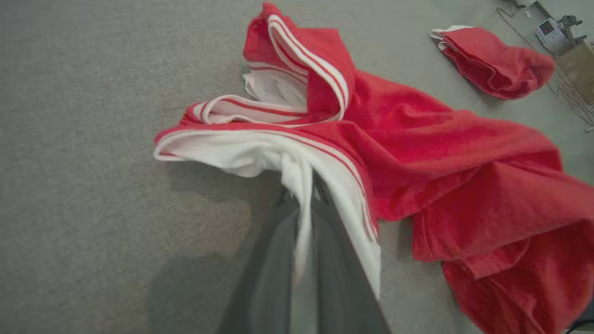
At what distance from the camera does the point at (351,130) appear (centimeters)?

13.6

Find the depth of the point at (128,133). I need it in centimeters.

12.4

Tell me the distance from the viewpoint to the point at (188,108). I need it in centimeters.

12.8

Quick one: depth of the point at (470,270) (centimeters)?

15.7

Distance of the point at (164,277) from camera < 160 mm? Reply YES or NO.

YES

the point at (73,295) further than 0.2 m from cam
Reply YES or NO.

NO

